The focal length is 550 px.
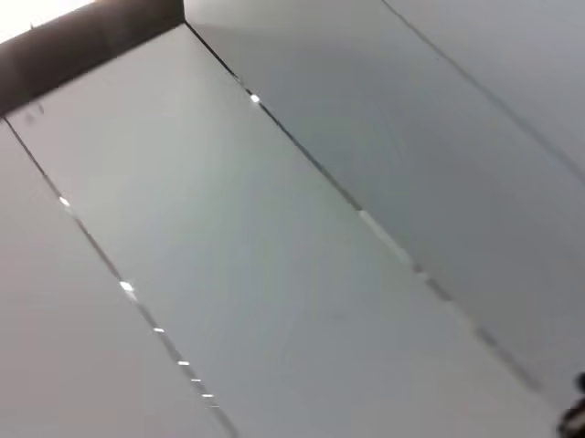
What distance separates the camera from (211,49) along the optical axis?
109.5 cm

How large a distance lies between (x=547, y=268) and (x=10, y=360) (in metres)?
0.762

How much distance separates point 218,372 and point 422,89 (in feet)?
1.669

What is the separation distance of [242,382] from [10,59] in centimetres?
131.5

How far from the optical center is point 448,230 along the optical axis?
2.578 feet

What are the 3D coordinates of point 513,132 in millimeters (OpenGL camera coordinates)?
(235, 96, -610)

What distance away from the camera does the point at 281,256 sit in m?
0.931

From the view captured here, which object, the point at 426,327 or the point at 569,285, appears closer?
the point at 569,285

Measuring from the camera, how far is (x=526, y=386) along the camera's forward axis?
84.3 cm

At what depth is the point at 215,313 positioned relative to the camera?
885 mm

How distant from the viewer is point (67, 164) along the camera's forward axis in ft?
3.183

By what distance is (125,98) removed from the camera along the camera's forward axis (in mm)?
1033

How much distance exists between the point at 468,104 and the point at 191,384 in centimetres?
55.9

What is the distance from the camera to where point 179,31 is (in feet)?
3.647

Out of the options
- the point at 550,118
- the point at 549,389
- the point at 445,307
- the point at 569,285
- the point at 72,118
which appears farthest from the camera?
the point at 72,118

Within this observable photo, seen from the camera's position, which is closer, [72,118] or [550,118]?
[550,118]

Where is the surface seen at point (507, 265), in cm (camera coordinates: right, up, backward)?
(27.3, -5.8, -72.8)

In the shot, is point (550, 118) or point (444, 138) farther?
point (444, 138)

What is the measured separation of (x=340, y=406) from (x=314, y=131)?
44.2cm

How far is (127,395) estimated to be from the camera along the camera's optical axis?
0.826 m

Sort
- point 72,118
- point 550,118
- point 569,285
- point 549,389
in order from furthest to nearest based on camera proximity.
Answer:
point 72,118
point 549,389
point 569,285
point 550,118

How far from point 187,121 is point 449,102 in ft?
1.734

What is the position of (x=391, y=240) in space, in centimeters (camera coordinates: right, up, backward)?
(15.4, -3.3, -91.5)
